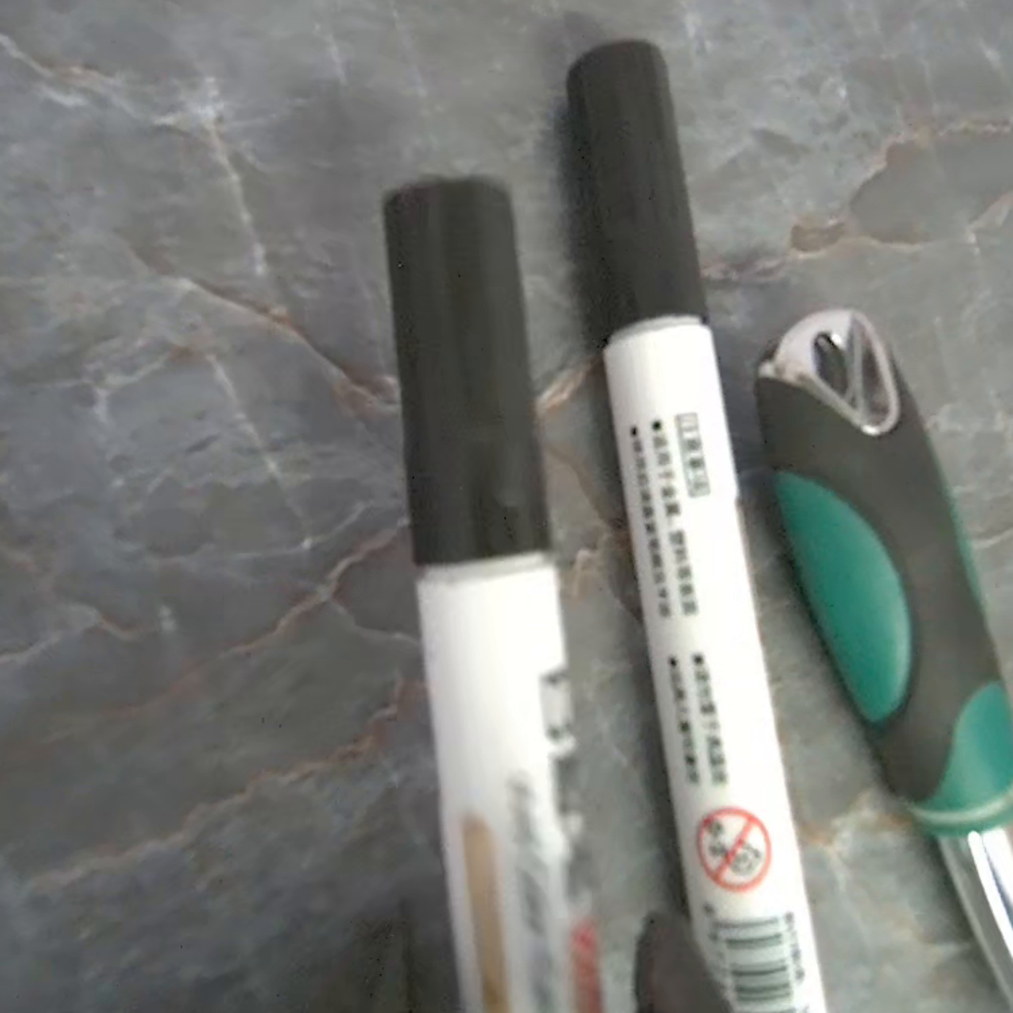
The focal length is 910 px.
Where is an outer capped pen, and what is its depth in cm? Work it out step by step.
Location: (483, 677)
Endpoints: (433, 740), (571, 726)
Size in the image = √((571 − 433)² + (740 − 726)²) = 139 px
True size ≈ 1.4 cm
Distance from the camera = focal length × true size / size in the image = 910 × 1.4 / 139 = 9.2 cm
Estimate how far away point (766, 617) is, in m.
0.12
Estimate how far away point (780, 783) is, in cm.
10.6
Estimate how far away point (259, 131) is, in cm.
10.8
